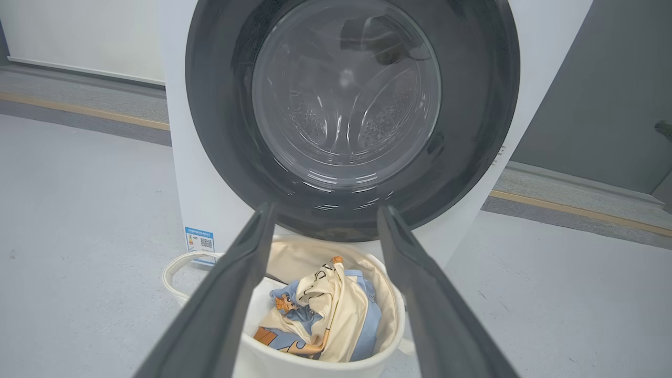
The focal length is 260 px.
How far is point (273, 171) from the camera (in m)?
0.485
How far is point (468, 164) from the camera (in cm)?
41.1
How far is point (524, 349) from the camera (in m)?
0.633
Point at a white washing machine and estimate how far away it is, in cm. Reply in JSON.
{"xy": [353, 104], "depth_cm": 45.0}
